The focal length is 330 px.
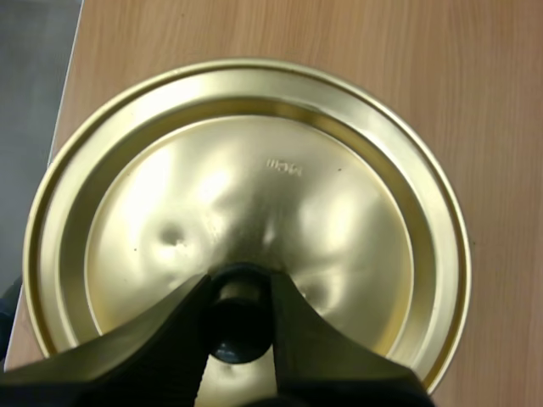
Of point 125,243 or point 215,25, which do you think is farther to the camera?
point 215,25

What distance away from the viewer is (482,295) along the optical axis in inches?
10.52

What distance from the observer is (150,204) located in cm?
14.7

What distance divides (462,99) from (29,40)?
143.1 centimetres

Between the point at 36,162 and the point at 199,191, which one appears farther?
the point at 36,162

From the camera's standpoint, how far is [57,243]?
0.463ft

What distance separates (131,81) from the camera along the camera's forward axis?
295 mm

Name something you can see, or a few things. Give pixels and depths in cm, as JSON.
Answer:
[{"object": "gold lid", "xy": [254, 170], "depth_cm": 14.7}]

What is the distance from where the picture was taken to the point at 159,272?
0.147 meters

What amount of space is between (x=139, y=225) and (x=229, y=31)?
0.733ft

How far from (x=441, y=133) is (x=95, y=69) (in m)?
0.313

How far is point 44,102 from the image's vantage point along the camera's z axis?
3.670 ft

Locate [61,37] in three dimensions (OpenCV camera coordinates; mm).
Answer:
(-758, -580, 1145)

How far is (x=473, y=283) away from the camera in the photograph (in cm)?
26.8

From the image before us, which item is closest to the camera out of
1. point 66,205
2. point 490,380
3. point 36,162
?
point 66,205

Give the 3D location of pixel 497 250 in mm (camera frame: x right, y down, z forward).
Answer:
(182, 40, 271)

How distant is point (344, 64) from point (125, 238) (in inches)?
9.31

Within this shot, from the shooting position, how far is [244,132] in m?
0.147
